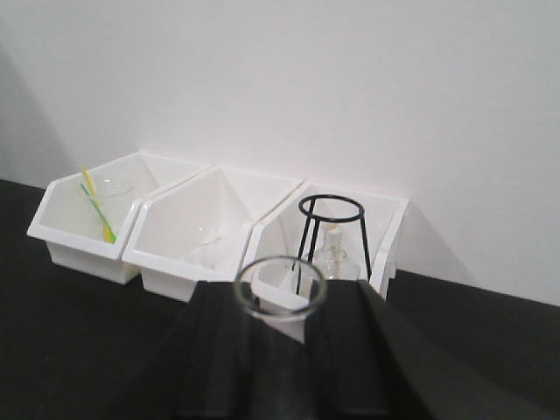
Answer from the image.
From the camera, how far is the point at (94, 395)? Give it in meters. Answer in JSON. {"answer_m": 0.411}
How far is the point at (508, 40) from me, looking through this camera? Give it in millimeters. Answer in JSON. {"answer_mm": 514}
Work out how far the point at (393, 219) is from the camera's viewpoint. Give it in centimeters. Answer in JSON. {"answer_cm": 55.3}
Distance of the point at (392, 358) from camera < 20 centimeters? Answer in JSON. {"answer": true}
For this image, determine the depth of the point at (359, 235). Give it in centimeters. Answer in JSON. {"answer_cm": 55.7}
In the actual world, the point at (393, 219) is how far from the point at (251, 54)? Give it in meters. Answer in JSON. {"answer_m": 0.314}
